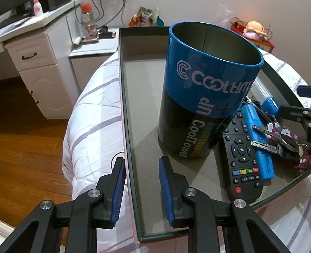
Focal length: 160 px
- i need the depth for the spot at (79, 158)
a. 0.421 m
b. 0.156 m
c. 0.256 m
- b.
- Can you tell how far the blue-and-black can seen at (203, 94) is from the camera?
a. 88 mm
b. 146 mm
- a.
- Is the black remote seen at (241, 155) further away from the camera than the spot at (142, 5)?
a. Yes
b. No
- b.
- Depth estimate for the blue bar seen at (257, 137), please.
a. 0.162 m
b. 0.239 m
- a.
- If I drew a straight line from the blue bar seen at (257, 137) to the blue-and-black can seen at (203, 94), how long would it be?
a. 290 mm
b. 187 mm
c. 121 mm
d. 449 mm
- c.
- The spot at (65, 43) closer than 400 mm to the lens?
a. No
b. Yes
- a.
